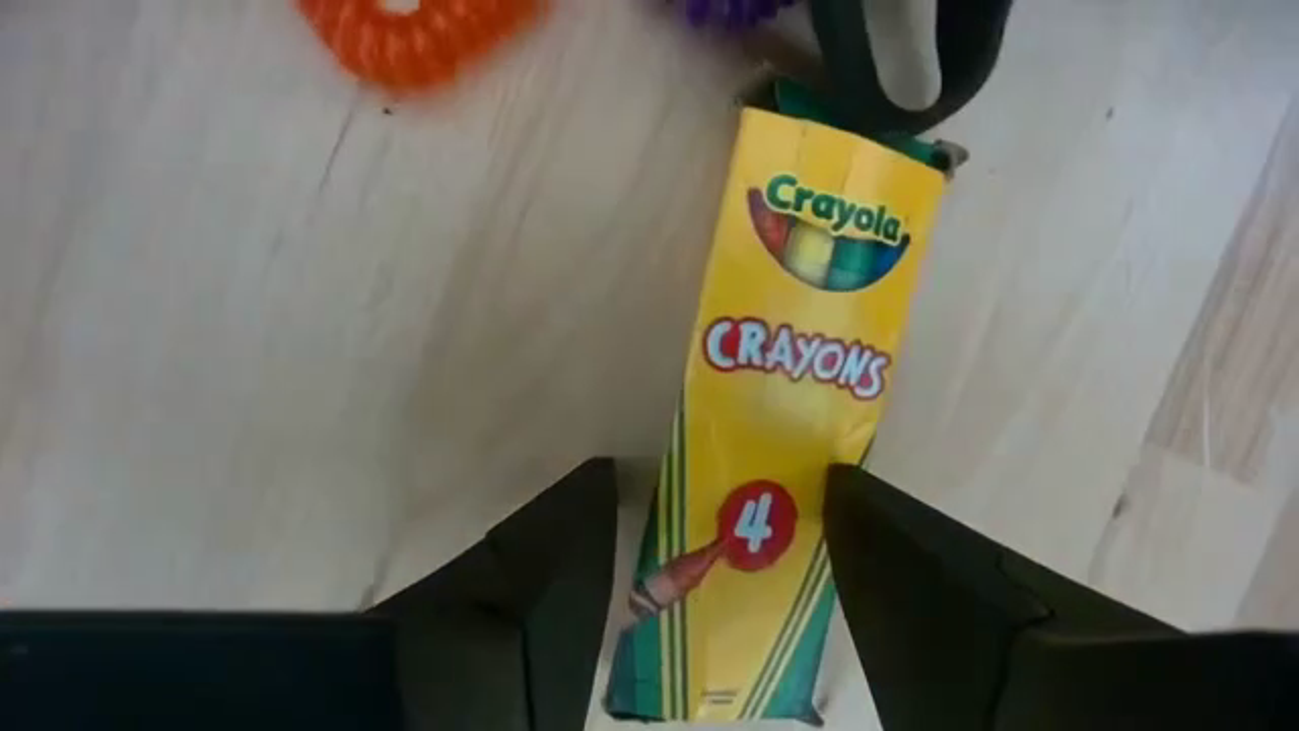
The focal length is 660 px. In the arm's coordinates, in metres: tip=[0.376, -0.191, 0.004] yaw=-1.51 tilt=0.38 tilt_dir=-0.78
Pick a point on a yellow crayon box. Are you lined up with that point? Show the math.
Yellow crayon box: at (782, 407)
Going straight down, the gripper lands at: (714, 495)
Error right in the picture ≈ 0.007 m
Error up in the picture ≈ 0.016 m
Picture right, in the arm's axes = (cos(yaw), sin(yaw)) = (cos(-1.51), sin(-1.51)) = (0.061, -0.998)
Picture up, in the arm's axes = (-sin(yaw), cos(yaw)) = (0.998, 0.061)
Move = error right × picture right + error up × picture up = 0.007 × (0.061, -0.998) + 0.016 × (0.998, 0.061) = (0.016, -0.006) m
New position = tip + move = (0.376, -0.191) + (0.016, -0.006) = (0.392, -0.197) m
Distance to move = √(0.016² + (-0.006)²) = 0.017 m
Lined up (within 0.02 m)? 0.017 < 0.02, so yes
